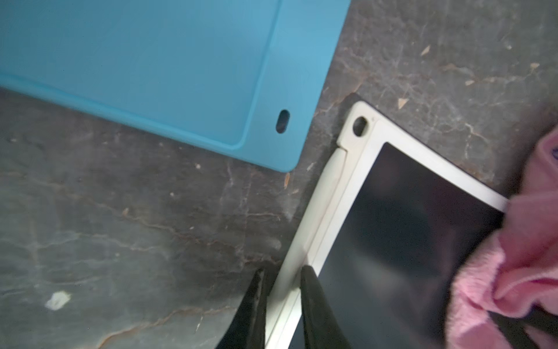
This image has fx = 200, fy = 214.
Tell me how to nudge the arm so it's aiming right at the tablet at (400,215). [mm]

59 right, 26 up

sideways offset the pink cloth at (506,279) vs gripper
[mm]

131 right

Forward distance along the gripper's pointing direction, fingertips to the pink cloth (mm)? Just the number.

11

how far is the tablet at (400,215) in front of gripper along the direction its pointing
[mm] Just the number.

14

